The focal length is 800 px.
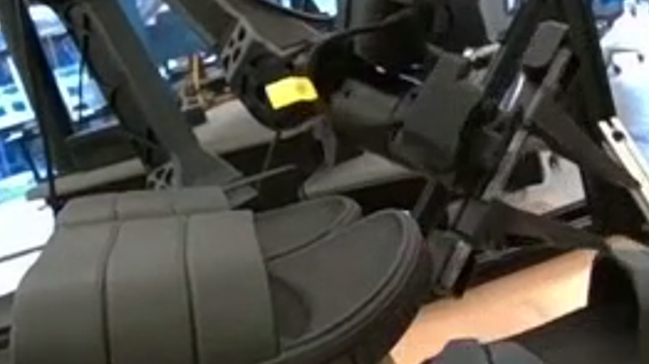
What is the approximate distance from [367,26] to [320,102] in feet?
0.226

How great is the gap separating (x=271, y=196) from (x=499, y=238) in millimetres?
545

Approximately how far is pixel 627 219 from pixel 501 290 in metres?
0.132

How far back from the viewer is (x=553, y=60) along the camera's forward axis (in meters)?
0.506

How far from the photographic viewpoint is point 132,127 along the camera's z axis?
68.9cm

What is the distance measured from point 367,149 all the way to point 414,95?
2.47 inches

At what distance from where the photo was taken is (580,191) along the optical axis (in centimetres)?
79.6

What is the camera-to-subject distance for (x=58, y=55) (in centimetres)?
120.9

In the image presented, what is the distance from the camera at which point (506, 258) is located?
2.310 feet

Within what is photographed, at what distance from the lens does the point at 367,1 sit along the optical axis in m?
0.523

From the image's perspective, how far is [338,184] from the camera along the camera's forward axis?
39.13 inches

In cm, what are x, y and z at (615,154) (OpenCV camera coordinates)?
(25.3, -2.4, 67.5)

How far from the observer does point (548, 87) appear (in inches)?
19.73

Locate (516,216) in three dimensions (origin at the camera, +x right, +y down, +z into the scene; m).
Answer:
(0.122, 0.022, 0.498)

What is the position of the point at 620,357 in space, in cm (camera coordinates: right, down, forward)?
(17.0, 10.1, 44.0)

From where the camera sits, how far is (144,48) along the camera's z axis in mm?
693
